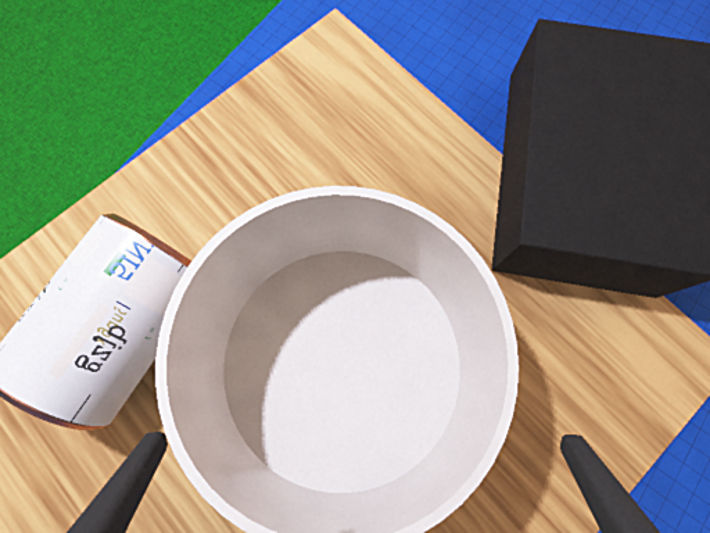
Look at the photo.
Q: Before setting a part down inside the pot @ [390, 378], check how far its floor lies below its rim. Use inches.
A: 4 inches.
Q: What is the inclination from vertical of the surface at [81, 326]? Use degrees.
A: 74°.
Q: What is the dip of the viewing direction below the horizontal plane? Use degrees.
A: 74°.
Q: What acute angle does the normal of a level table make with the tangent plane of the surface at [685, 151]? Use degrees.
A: 90°.
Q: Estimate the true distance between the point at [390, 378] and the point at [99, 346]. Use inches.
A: 7 inches.
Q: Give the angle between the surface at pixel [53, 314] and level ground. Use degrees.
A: 10°.
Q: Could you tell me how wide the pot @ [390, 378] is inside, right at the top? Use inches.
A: 6 inches.
